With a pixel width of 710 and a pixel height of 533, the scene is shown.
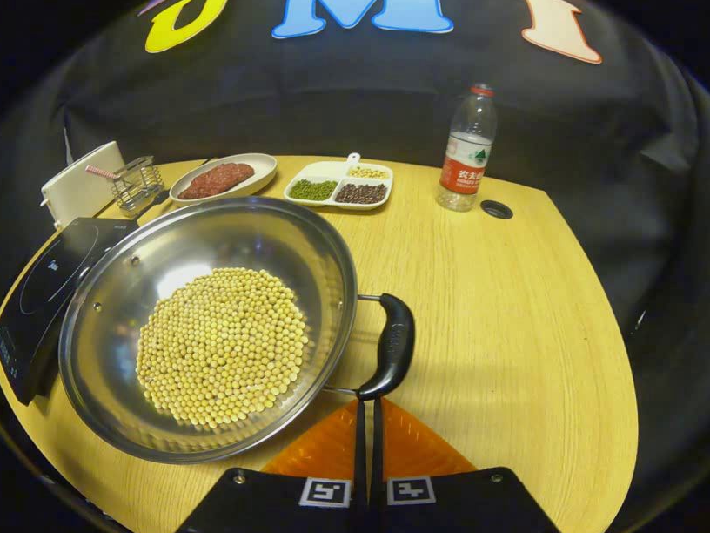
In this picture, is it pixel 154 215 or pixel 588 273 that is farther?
pixel 154 215

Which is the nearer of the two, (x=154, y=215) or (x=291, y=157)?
(x=154, y=215)

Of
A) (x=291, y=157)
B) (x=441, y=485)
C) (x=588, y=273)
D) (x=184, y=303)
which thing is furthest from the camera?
(x=291, y=157)

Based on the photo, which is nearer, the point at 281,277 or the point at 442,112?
the point at 281,277

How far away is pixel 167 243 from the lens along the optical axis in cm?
25.9

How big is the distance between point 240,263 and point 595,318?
42.4 centimetres

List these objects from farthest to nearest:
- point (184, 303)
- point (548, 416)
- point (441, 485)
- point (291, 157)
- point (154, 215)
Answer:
point (291, 157)
point (154, 215)
point (184, 303)
point (548, 416)
point (441, 485)

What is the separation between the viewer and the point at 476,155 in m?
0.330

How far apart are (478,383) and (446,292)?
0.115 m

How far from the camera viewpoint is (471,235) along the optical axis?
359 mm

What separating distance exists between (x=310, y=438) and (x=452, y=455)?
5.8cm

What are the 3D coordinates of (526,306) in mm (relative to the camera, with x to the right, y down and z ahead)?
(190, 46, 264)

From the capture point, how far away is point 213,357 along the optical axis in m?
0.203

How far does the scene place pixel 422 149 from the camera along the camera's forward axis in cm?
50.6

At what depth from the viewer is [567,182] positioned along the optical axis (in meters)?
0.436

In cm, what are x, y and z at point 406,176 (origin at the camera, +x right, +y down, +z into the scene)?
(9.4, -19.2, 49.0)

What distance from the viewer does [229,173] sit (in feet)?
1.559

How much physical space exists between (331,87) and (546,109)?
1.362 ft

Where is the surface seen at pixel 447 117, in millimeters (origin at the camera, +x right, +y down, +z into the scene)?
(170, -325, 440)

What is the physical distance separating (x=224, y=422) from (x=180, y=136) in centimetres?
78.5

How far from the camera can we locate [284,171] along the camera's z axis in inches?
20.55

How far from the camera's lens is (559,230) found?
38.0 cm

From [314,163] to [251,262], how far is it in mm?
322
